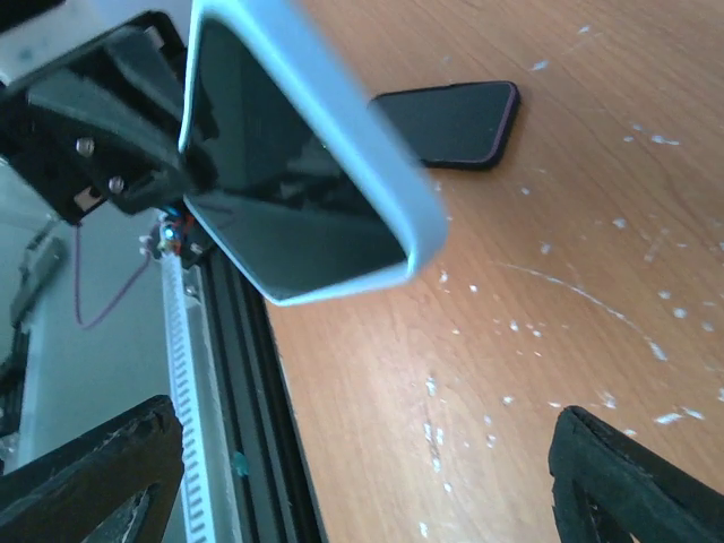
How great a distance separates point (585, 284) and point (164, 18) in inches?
11.02

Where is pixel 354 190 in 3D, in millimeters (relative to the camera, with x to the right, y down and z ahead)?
(-2, -17, 95)

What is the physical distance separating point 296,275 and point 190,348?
378mm

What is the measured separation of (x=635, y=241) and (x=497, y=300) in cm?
9.1

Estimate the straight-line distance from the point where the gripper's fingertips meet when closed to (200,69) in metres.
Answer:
0.094

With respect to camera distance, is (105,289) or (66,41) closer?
(66,41)

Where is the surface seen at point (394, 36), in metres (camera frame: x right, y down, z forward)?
(0.034, -0.243, 0.460)

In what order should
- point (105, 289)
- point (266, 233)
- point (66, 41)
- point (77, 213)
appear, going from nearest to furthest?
point (266, 233) < point (66, 41) < point (77, 213) < point (105, 289)

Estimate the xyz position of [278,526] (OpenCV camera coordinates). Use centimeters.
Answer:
(-6.6, 20.4, 34.9)

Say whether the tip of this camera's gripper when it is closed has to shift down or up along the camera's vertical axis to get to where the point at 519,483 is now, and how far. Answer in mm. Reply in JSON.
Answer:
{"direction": "down", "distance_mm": 95}

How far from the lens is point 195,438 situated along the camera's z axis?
43.8cm

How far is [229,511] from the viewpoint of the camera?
0.381m

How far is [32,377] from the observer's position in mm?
718

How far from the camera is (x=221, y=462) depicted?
0.407 meters

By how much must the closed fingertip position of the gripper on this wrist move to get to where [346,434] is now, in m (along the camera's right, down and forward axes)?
(-0.013, 0.095, 0.246)

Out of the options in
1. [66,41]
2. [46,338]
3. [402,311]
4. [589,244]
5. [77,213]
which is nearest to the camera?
[66,41]

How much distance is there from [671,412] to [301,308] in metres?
0.288

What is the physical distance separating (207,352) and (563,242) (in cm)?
36.3

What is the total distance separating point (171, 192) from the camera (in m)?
0.183

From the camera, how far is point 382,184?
0.089 m

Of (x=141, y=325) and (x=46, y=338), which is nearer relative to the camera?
(x=141, y=325)

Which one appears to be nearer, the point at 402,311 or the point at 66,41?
the point at 66,41

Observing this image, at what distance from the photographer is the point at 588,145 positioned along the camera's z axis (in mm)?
303

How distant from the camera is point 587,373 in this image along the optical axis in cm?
26.0

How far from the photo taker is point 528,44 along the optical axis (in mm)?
358

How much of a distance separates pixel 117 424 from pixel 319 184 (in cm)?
6.4

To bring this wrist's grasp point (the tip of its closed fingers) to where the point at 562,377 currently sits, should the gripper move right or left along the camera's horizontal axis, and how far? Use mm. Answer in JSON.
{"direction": "right", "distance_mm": 121}
